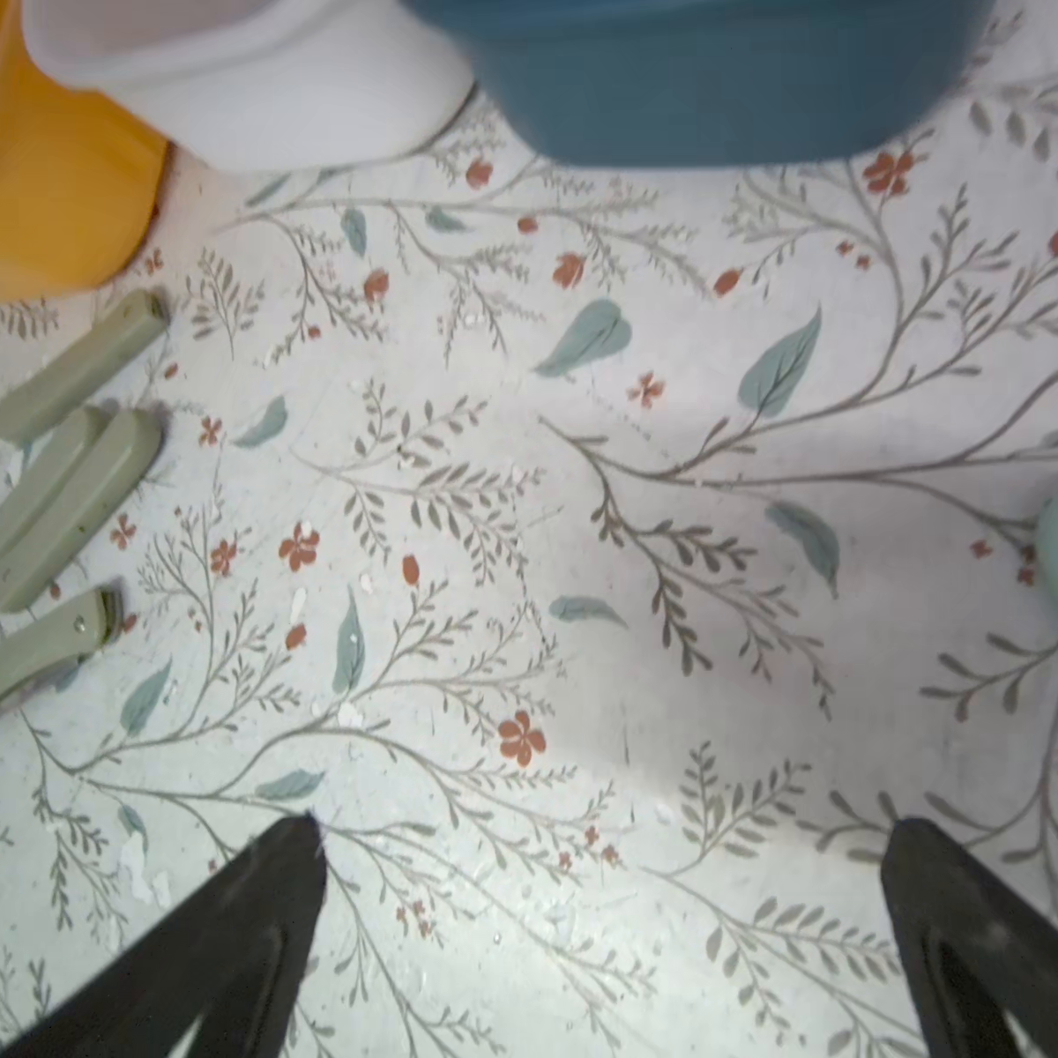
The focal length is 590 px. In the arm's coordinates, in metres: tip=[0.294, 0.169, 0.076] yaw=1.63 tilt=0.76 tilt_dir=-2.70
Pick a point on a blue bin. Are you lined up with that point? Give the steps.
Blue bin: at (626, 82)
Spot straight below the gripper: (690, 784)
Error right in the picture ≈ -0.002 m
Error up in the picture ≈ 0.156 m
Picture right, in the arm's axes = (cos(yaw), sin(yaw)) = (cos(1.63), sin(1.63)) = (-0.059, 0.998)
Picture up, in the arm's axes = (-sin(yaw), cos(yaw)) = (-0.998, -0.059)
Move = error right * picture right + error up * picture up = -0.002 * (-0.059, 0.998) + 0.156 * (-0.998, -0.059) = (-0.156, -0.011) m
Goal = tip + move = (0.294, 0.169) + (-0.156, -0.011) = (0.138, 0.158) m
Length of the move = sqrt((-0.156)^2 + (-0.011)^2) = 0.156 m
Lined up (within 0.02 m)? 0.156 >= 0.02, so no
